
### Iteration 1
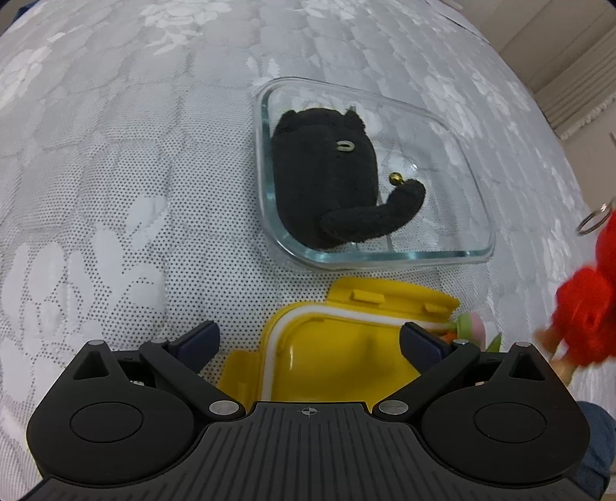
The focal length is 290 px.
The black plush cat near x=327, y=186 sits 0.14 meters from the camera.
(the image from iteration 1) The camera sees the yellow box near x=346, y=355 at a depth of 0.18 meters.

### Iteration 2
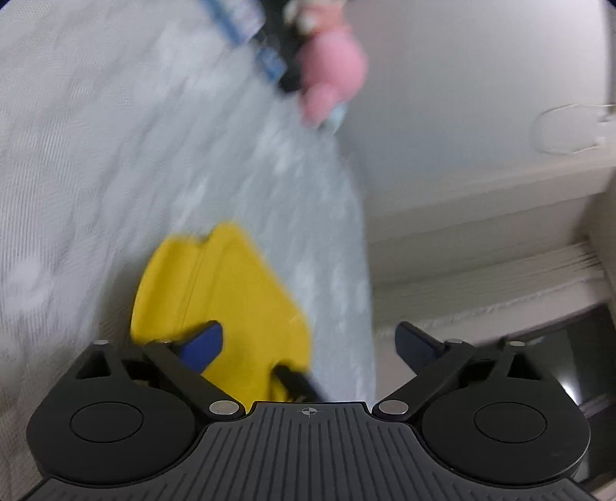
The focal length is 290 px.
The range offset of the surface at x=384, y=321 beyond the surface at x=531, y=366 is 1.81 meters.
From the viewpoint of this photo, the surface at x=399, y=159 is 1.30 meters away.
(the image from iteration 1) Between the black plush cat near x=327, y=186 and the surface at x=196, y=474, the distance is 0.13 meters.
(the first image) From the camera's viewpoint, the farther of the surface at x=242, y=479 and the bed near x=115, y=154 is the bed near x=115, y=154.
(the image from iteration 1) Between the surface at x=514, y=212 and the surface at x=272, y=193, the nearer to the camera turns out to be the surface at x=272, y=193.
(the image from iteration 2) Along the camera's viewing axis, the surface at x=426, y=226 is 1.58 meters out.
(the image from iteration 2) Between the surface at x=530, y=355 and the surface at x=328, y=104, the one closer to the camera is the surface at x=530, y=355.
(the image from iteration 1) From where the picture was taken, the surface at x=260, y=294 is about 0.18 meters away.
